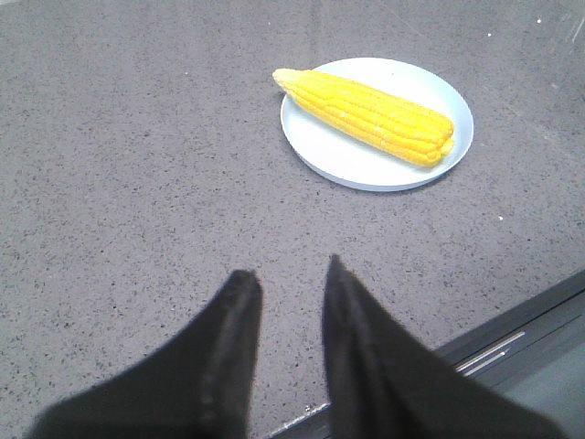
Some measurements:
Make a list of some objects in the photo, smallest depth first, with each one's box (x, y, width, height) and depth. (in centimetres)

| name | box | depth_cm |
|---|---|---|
| yellow corn cob | [272, 69, 181, 97] | 38.3 |
| white plate | [281, 58, 192, 133] | 41.4 |

